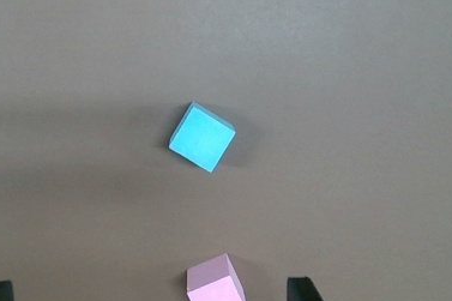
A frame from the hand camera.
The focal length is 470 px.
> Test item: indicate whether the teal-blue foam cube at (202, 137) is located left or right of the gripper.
right
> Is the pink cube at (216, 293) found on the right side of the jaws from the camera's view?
yes
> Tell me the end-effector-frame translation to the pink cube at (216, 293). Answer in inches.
right by 2.2 in, down by 8.2 in, forward by 15.5 in
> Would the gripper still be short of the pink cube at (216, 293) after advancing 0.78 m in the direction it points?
no
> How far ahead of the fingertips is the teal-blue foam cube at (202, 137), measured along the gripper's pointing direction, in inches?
15.6 in
